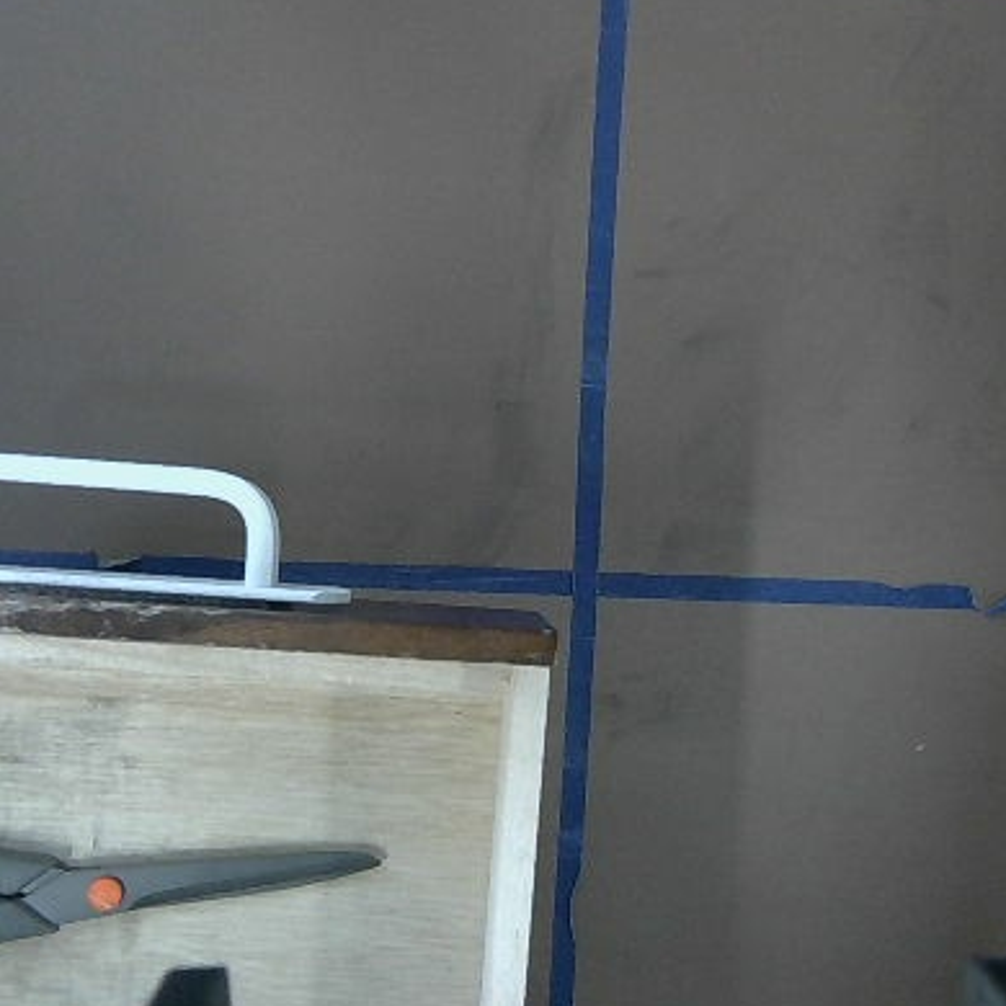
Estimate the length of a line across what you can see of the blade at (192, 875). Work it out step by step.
Real span ~ 10.1 cm
Endpoints: (24, 902), (366, 849)
Apparent span = sqrt((366 - 24)**2 + (902 - 849)**2) = 346 px
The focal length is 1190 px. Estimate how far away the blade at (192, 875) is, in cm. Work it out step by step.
Distance = focal length * real span / apparent span = 1190 * 10.1 / 346 = 34.7 cm
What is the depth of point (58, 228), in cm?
44.9
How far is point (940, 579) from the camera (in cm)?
47.4
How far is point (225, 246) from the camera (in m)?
0.451
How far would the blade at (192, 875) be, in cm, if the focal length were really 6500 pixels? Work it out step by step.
Distance = focal length * real span / apparent span = 6500 * 10.1 / 346 = 189.7 cm
